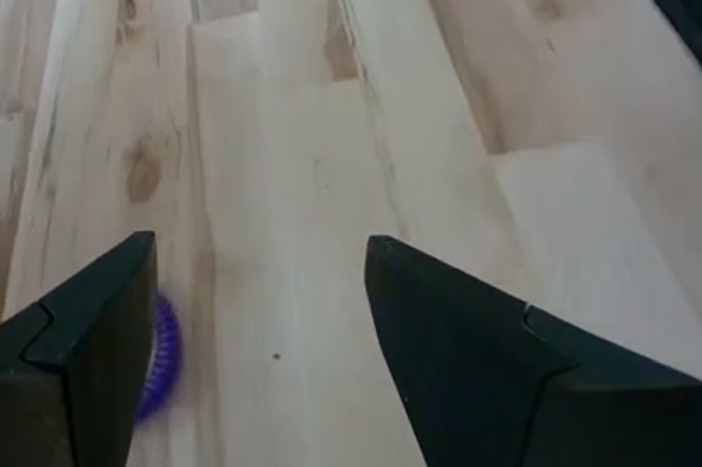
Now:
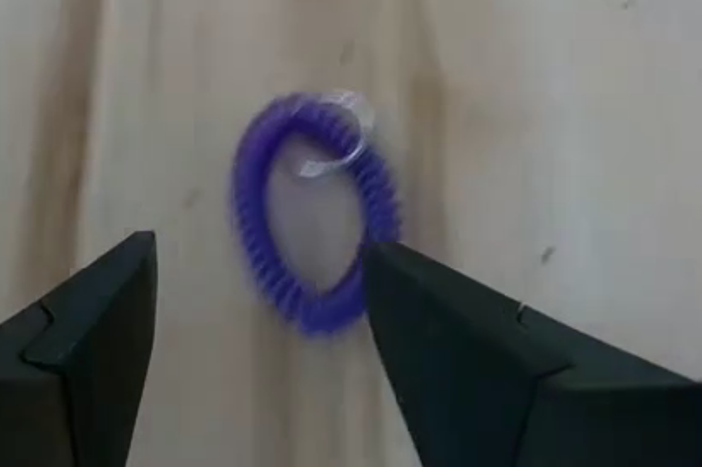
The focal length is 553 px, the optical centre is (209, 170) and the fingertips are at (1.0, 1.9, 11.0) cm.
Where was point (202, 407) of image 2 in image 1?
out of view
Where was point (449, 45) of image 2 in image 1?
[220, 227]
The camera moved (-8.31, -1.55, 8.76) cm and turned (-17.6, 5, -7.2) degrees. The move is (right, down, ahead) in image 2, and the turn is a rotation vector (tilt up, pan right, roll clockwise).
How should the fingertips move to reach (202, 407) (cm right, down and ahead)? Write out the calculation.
Same point in image 1: out of view, so can't triangulate
Depth by eye: about 13.6 cm
Right of the camera = (x - centre x) * depth / focal length = (202 - 209) * 13.6 / 553 = -0.2 cm
Down from the camera = (y - centre y) * depth / focal length = (407 - 170) * 13.6 / 553 = 5.8 cm
Offset = (right, down, depth) - fingertips = (-0.2, 5.8, 13.6) - (1.0, 1.9, 11.0) = (-1.2, 3.9, 2.6) cm
Between the fingers? no
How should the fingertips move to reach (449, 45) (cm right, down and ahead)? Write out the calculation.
Same point in image 1: (220, 227)
Lens distortion: small
Without the rotation = (220, 227) rotated by (17.6, -5, 7.2) degrees = (175, 53)
Parallax in x = 175 - 449 = -274 px
Pixels from centre = 175 - 209 = -34 px
Depth = (focal length * move right - pixels from centre * move ahead) / parallax = (553 * (-8.31) - (-34) * 8.76) / (-274) = (-4595.43 - (-297.84)) / (-274) = -4297.59 / (-274) = 15.7 cm
Right of the camera = (x - centre x) * depth / focal length = (449 - 209) * 15.7 / 553 = 6.8 cm
Down from the camera = (y - centre y) * depth / focal length = (45 - 170) * 15.7 / 553 = -3.5 cm
Offset = (right, down, depth) - fingertips = (6.8, -3.5, 15.7) - (1.0, 1.9, 11.0) = (5.8, -5.4, 4.7) cm
Between the fingers? no
